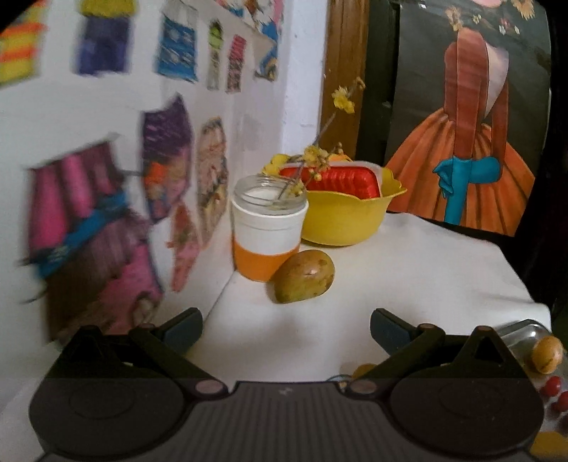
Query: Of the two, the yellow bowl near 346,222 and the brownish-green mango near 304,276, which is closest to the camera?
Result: brownish-green mango
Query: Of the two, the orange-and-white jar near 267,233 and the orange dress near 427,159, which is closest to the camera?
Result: orange-and-white jar
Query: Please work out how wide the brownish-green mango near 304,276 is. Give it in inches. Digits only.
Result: 2.0
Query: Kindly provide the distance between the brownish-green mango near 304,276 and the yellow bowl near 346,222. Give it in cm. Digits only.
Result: 10.8
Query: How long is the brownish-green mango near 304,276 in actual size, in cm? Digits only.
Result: 7.0
